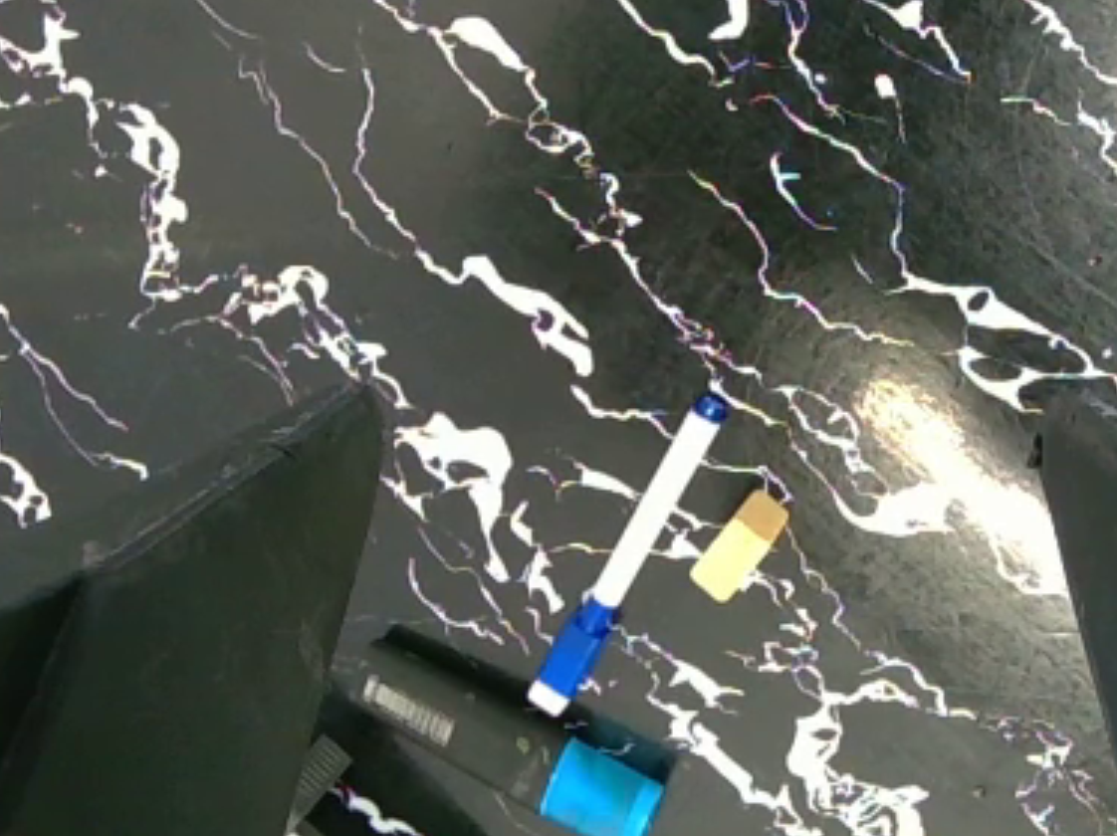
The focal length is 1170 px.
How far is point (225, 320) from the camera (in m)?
0.387
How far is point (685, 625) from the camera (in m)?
0.358
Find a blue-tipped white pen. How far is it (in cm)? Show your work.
Location: (577, 649)
Edge pixels: (544, 708), (712, 395)
Apparent size = sqrt((712 - 544)^2 + (708 - 395)^2) = 355 px
Actual size ≈ 11.2 cm
Depth = focal length * actual size / apparent size = 1170 * 11.2 / 355 = 36.9 cm
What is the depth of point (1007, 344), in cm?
32.8
